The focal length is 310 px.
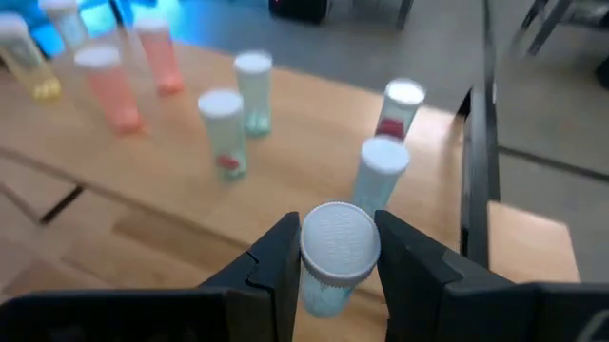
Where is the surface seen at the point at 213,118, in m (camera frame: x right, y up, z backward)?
(-0.056, 0.030, -0.178)

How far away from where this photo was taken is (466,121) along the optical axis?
0.944 feet

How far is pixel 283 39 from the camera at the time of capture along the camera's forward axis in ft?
7.987

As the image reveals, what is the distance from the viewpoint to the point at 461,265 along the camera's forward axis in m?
0.067

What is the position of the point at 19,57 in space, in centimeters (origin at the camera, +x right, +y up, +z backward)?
(-22.9, 8.9, -24.0)

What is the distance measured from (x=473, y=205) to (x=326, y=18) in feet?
9.498

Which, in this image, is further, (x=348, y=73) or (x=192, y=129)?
(x=348, y=73)

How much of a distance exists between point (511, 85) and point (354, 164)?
2584mm

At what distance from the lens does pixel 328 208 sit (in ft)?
0.322

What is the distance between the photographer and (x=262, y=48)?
231.2 centimetres

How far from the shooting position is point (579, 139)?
192.5cm

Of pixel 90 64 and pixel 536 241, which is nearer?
pixel 90 64

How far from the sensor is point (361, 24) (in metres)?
2.719

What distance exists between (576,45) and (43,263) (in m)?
3.884

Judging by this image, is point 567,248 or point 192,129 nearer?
point 192,129

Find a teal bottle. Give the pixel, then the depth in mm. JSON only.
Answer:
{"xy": [335, 249], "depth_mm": 90}

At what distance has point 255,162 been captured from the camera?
0.238 m

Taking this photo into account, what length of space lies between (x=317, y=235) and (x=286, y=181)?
137 mm
